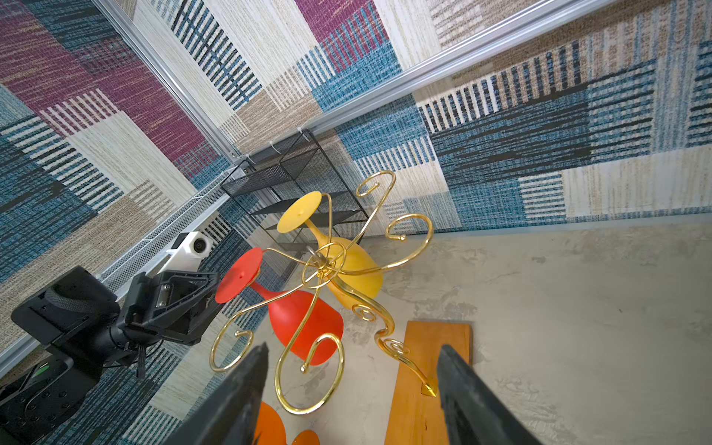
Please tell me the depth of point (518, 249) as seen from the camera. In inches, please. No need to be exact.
21 inches.
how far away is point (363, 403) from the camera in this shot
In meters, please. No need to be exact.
0.47 meters.
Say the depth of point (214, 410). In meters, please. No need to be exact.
0.06 meters.
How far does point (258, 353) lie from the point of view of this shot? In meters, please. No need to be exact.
0.09 meters.
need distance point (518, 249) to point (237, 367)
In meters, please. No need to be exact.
0.59 meters.
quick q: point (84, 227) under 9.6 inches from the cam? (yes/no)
No.
